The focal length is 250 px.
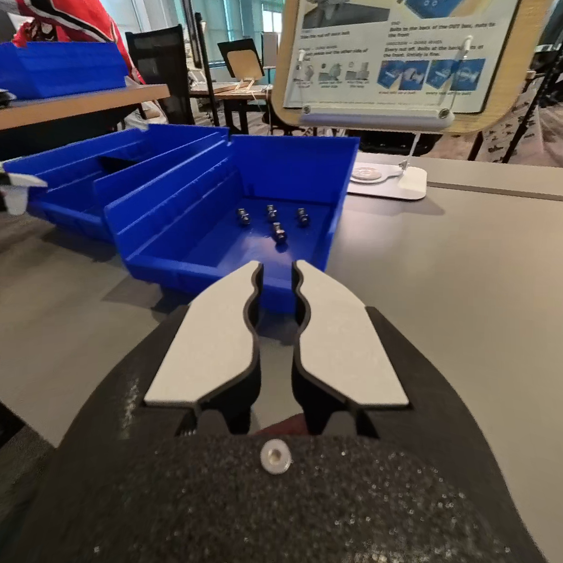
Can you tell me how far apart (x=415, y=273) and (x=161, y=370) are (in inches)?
11.91

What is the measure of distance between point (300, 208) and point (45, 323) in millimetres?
349

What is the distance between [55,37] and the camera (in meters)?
1.075

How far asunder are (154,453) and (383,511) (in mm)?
43

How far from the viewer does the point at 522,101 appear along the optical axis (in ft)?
5.485

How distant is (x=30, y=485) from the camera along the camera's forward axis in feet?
2.529

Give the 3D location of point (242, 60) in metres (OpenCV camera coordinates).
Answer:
(-0.358, -2.043, 2.339)

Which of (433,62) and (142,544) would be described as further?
(433,62)

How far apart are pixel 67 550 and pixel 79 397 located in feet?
0.720

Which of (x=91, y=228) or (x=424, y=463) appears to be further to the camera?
(x=91, y=228)

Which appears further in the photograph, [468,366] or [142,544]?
[468,366]

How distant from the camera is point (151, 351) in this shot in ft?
0.246

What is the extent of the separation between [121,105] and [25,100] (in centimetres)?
20.6

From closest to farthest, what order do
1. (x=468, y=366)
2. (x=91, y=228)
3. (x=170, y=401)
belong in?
(x=170, y=401) → (x=468, y=366) → (x=91, y=228)

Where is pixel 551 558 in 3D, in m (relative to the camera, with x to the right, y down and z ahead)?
(0.140, 0.143, 0.131)

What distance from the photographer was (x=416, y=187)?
471mm

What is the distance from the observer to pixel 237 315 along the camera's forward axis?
0.293ft

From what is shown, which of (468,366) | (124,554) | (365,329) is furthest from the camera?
(468,366)

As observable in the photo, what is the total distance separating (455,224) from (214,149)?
0.377 m

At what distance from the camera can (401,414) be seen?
0.061m

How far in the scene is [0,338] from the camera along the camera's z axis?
0.829 feet

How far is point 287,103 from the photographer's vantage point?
420mm

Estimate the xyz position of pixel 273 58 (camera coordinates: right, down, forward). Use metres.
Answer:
(-0.088, -2.628, 2.991)
